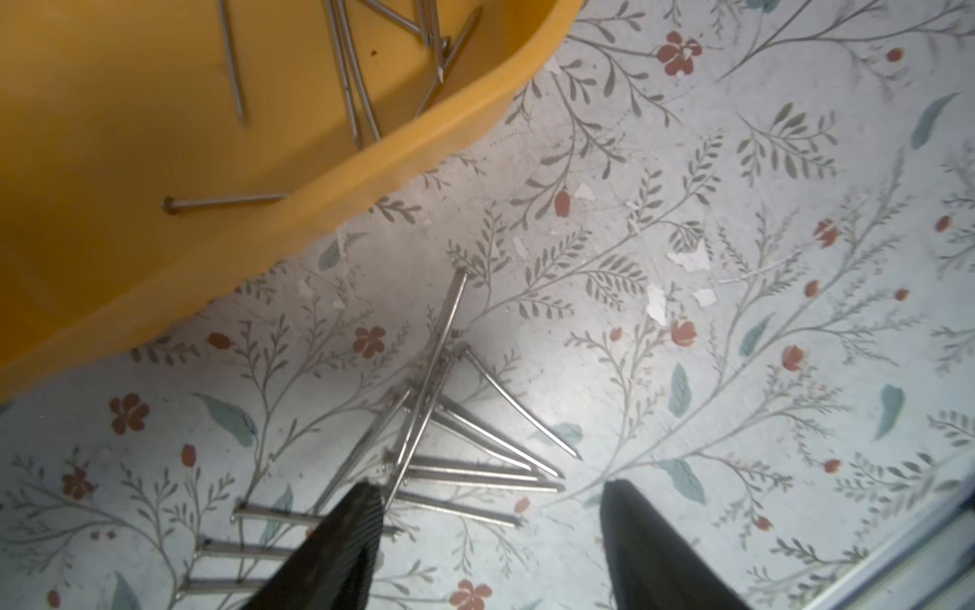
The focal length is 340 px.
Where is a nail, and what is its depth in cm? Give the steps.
Position in the image: (472, 359)
Endpoints: (464, 351), (574, 457)
Apparent span = √((574 - 464)² + (457 - 351)²) = 153 px
Actual span ≈ 6.8 cm
Distance from the camera = focal length × actual span / apparent span = 340 × 6.8 / 153 = 15.1 cm
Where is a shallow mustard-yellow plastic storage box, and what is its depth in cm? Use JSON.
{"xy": [120, 128], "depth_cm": 13.1}
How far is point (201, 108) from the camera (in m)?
0.133
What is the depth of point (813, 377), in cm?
16.3
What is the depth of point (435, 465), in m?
0.151
